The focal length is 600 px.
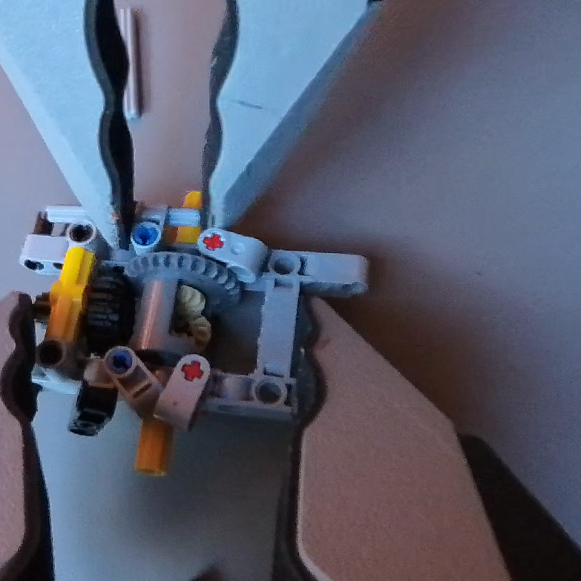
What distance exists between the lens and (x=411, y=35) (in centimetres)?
18.8

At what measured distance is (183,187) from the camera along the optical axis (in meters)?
0.17

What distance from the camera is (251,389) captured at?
0.13m

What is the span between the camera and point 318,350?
4.43 inches

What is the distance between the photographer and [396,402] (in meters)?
0.10

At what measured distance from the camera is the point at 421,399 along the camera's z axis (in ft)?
0.34

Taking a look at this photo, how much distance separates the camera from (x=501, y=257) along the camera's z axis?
162mm

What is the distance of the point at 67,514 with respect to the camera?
13.8 cm
